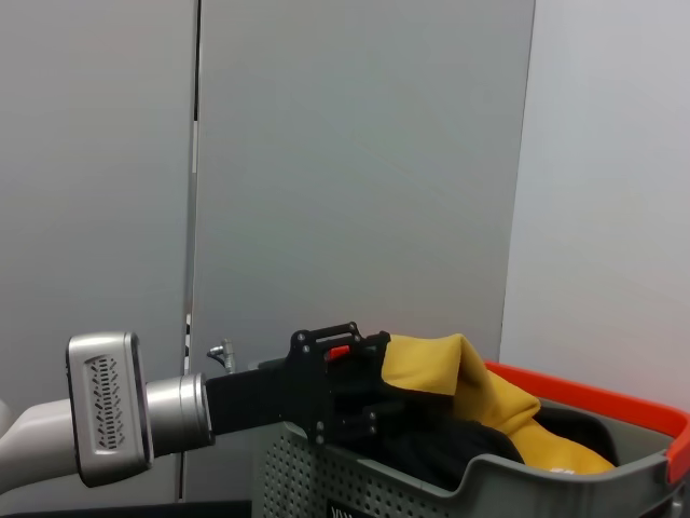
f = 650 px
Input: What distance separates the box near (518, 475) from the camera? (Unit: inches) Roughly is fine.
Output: 16 inches
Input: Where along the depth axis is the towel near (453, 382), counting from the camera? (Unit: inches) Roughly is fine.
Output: 21 inches
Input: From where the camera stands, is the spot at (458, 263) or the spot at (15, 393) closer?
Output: the spot at (15, 393)
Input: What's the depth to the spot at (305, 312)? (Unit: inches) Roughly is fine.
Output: 31 inches
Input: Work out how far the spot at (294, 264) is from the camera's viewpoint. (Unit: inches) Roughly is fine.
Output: 30 inches
